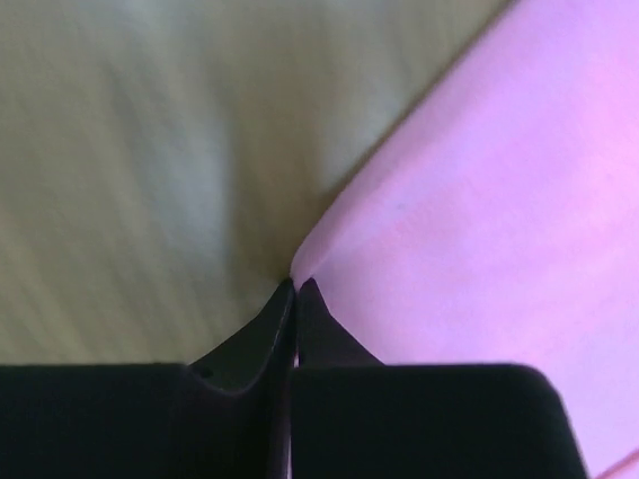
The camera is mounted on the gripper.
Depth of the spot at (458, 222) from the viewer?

13.5 cm.

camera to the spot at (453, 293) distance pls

14.6 cm.

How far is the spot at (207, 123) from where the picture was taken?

12.5 cm.

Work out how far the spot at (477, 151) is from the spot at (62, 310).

14.1 cm.

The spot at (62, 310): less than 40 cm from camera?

Yes.

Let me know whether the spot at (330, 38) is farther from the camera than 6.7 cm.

Yes.

